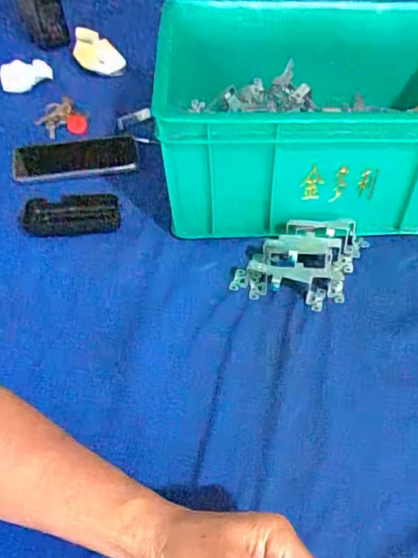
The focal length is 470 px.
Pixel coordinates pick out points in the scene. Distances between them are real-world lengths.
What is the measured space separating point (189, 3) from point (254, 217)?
1.037ft

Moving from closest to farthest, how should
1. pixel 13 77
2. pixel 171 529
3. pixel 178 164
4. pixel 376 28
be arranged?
pixel 171 529
pixel 178 164
pixel 376 28
pixel 13 77

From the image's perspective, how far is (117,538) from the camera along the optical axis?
29.8 centimetres

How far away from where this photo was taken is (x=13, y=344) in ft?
1.884

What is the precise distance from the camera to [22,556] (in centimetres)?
34.0

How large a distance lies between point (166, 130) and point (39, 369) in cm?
29.8

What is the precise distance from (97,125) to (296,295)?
0.437 meters

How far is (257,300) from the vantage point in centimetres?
52.8

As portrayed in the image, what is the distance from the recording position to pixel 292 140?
50.7 cm

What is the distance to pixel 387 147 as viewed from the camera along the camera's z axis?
1.674ft

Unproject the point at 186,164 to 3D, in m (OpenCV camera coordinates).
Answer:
(-0.019, -0.108, 0.529)

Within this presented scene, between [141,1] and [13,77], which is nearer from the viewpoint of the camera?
[13,77]

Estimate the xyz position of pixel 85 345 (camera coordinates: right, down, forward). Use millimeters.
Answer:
(-145, 89, 576)

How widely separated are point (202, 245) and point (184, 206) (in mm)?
51

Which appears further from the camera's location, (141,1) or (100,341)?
(141,1)

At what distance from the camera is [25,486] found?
32.5 cm

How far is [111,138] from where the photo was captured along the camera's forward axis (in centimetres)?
75.5

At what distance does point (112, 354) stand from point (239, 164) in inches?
10.09

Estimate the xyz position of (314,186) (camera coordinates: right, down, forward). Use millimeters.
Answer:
(122, -94, 551)

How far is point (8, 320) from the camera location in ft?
1.933

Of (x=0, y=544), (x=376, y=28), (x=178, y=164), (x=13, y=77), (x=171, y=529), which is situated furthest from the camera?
(x=13, y=77)

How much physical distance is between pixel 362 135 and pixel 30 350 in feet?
1.433

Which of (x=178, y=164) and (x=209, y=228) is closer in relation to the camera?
(x=178, y=164)
